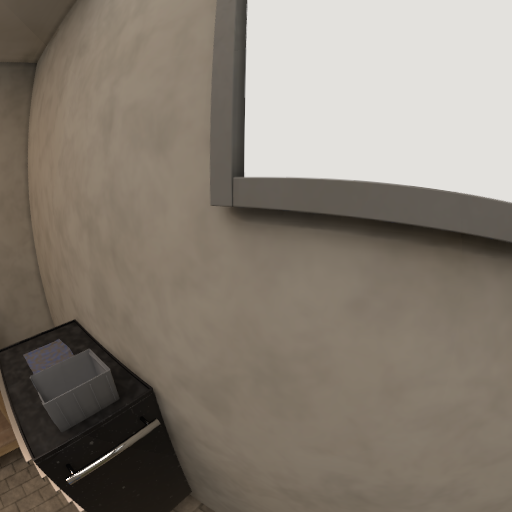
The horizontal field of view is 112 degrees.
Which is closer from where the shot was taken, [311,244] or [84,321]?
[311,244]

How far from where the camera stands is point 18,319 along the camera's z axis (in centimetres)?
131.5

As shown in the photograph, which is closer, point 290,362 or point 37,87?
point 290,362

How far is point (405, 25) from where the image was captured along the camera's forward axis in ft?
0.61

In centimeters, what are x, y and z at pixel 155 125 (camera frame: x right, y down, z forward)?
(-19.7, -25.5, 44.3)

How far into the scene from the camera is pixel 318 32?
0.801 ft

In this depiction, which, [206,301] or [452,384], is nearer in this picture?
[452,384]

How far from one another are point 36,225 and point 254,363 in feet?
5.45

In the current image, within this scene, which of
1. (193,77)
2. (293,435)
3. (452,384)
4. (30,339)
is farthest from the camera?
(30,339)

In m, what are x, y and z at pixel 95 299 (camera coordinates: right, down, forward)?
(-0.573, 0.155, 0.806)

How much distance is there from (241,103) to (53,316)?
1.99 metres

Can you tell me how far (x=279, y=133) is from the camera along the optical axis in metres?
0.31

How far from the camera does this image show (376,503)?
36.3 centimetres

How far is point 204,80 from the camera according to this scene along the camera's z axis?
0.36 metres

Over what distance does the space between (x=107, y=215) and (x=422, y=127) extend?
699 millimetres

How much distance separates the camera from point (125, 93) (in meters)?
0.48

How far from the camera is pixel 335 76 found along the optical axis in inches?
10.01

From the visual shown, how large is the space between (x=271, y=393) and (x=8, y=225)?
6.315 ft

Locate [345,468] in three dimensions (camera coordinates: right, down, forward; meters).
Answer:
(0.182, 0.432, 0.387)

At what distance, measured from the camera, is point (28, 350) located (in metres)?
0.77

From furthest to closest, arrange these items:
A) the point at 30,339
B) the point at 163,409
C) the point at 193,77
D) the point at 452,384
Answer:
the point at 30,339 → the point at 163,409 → the point at 193,77 → the point at 452,384

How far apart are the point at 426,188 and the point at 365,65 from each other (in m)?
0.16

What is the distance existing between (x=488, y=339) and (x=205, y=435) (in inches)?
28.67
